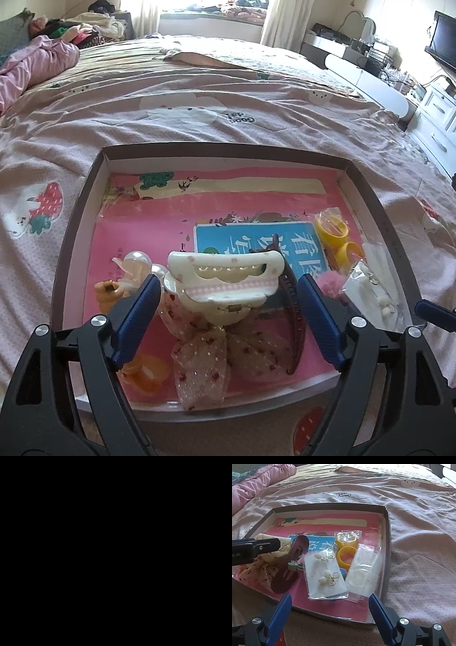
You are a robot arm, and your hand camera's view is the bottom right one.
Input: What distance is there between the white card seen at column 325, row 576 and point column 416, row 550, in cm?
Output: approx 16.2 centimetres
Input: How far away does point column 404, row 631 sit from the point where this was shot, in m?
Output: Its depth is about 0.062 metres.
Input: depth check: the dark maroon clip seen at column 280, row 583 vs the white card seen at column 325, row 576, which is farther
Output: The more distant is the dark maroon clip.
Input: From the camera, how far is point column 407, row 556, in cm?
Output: I'd say 19.5 centimetres.
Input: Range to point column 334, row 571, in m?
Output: It's roughly 0.145 metres from the lens.
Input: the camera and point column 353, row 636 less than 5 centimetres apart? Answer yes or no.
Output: No
